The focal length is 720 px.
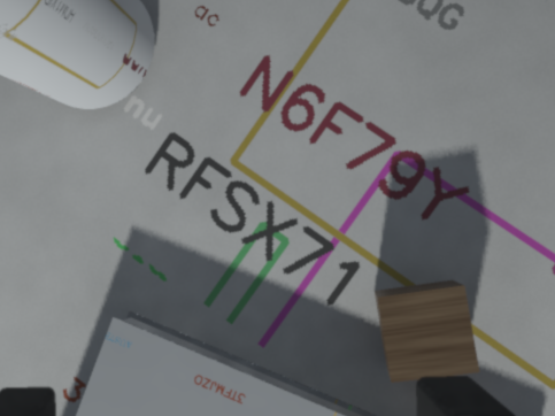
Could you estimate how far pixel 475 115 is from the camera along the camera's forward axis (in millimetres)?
276

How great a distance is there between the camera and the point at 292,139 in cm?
28.3

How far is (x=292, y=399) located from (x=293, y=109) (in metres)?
0.109

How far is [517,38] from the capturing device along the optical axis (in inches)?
10.86

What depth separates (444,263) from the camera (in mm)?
275

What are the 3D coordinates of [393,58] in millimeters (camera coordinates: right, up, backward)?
(44, 57, -280)

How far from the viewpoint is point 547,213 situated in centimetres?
27.3

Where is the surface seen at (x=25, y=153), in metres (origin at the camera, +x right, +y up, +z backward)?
(-0.105, 0.023, -0.293)

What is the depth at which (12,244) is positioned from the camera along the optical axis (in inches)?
11.51

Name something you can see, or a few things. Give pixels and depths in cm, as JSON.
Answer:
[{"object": "can", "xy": [0, 2], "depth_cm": 17.3}, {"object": "block", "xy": [426, 331], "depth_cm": 24.7}]

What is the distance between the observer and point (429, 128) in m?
0.278

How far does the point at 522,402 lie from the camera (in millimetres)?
271

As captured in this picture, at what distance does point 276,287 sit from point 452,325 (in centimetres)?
6.9
